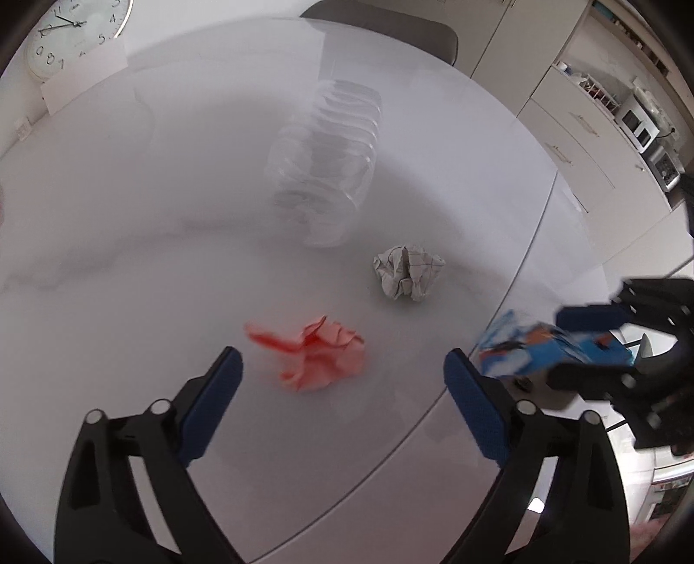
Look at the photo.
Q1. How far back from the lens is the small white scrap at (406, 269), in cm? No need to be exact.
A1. Approximately 14 cm.

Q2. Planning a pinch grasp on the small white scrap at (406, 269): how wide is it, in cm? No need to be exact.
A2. Looks like 4 cm.

